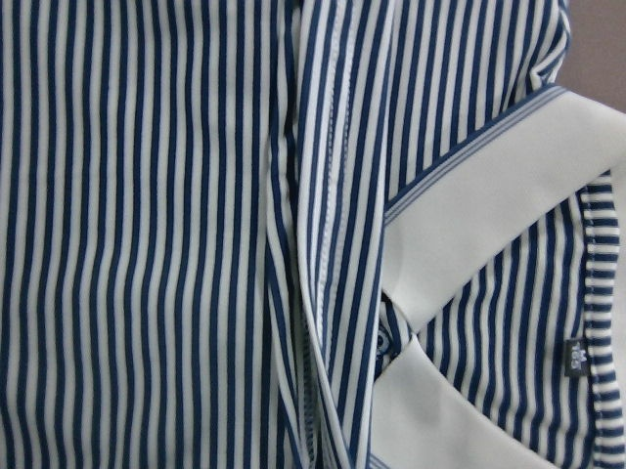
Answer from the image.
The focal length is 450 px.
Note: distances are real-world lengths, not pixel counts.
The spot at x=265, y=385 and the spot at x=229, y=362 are 0.016 m apart.
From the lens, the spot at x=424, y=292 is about 0.168 m away.
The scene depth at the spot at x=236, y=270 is 0.164 m.
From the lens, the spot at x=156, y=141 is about 0.163 m away.
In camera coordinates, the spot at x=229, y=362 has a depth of 0.163 m.
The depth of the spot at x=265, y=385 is 0.165 m.
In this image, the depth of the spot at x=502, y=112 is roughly 0.170 m.
